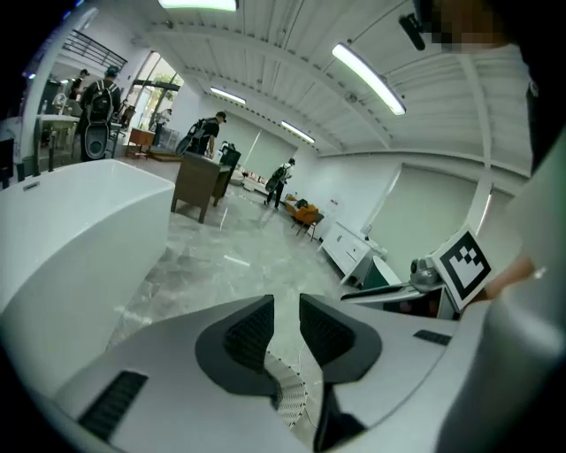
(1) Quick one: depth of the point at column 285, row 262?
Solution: About 1.77 meters
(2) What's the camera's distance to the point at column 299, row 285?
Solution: About 1.47 meters
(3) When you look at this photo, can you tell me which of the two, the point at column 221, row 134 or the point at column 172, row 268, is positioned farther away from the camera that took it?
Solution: The point at column 221, row 134
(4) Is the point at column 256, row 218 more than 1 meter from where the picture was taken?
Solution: Yes
